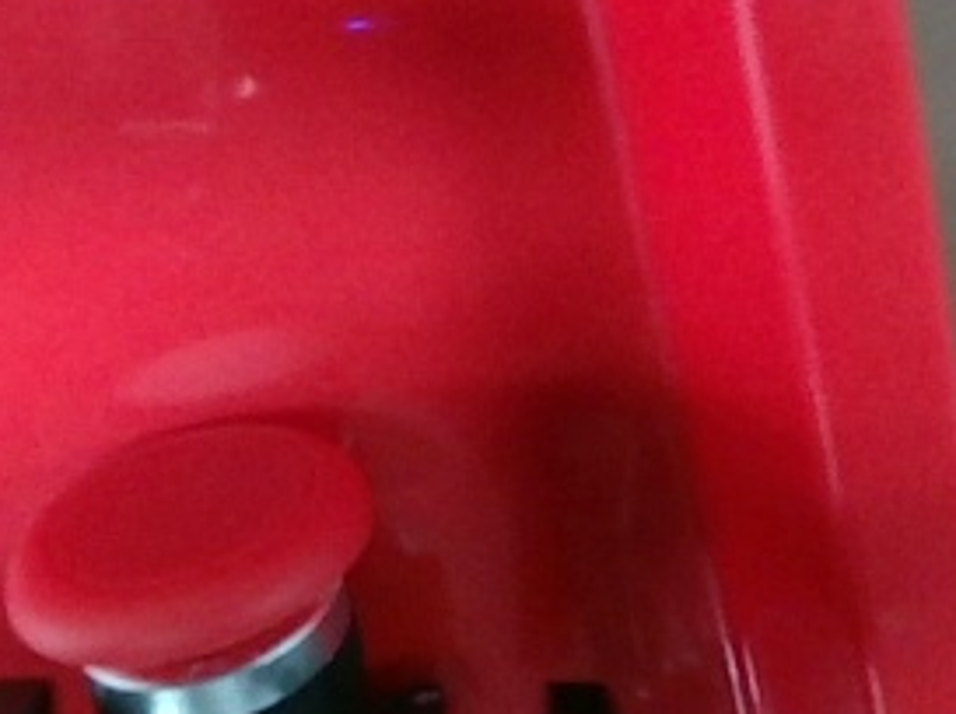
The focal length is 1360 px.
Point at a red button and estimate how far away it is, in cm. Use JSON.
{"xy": [194, 565], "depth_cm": 13.8}
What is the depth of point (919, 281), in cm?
12.9
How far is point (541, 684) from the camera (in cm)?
16.4
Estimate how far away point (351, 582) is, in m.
0.162
